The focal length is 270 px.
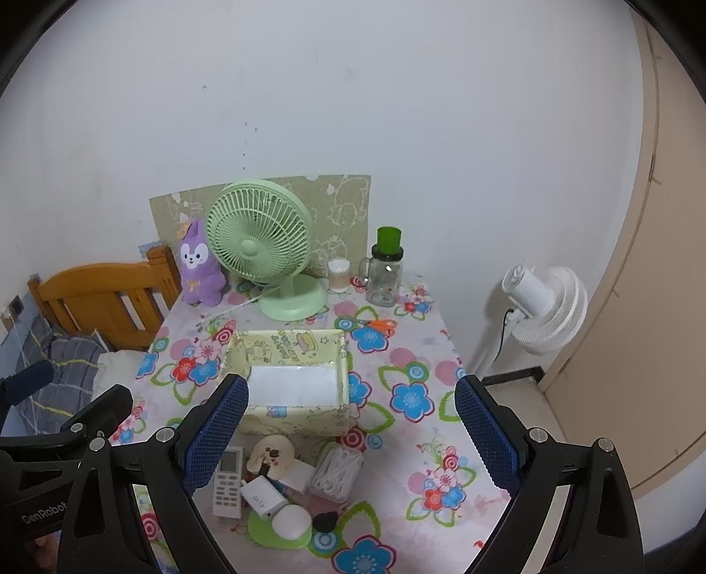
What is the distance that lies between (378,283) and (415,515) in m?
0.479

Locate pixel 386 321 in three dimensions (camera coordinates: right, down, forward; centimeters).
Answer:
(8.1, 4.3, 62.1)

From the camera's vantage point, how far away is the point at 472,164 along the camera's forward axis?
587 millimetres

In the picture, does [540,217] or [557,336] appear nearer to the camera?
[557,336]

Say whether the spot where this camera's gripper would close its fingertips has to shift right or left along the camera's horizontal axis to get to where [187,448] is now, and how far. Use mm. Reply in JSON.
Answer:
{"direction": "left", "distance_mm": 50}

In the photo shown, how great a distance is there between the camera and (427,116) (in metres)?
0.510

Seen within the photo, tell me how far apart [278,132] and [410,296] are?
51.9 cm

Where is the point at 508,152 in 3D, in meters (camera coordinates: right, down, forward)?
(0.428, -0.405, 0.564)

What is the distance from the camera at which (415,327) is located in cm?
60.5

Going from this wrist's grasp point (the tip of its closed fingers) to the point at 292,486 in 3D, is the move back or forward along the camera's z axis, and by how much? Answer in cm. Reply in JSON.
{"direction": "forward", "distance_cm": 18.3}

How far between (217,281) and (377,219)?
440 mm

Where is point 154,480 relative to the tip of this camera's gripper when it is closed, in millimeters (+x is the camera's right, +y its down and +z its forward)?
(-53, 10, -84)

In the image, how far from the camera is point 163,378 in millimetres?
464

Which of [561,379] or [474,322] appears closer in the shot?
[474,322]

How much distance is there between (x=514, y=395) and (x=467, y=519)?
121.2 cm

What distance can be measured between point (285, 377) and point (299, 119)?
546mm

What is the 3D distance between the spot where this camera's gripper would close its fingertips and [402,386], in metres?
0.385

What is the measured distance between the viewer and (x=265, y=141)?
0.523m

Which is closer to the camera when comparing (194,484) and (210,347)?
(194,484)

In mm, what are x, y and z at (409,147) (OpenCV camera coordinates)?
(138, -368, 560)

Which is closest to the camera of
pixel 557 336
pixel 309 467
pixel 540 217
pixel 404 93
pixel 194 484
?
pixel 194 484

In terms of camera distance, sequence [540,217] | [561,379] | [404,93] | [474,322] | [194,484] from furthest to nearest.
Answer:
[561,379] > [474,322] > [540,217] > [404,93] > [194,484]

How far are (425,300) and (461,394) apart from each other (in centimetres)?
60.0

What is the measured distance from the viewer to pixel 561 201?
25.68 inches

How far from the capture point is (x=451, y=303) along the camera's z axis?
0.874m

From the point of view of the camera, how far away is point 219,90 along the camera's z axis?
419mm

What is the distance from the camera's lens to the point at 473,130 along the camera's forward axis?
53.1 cm
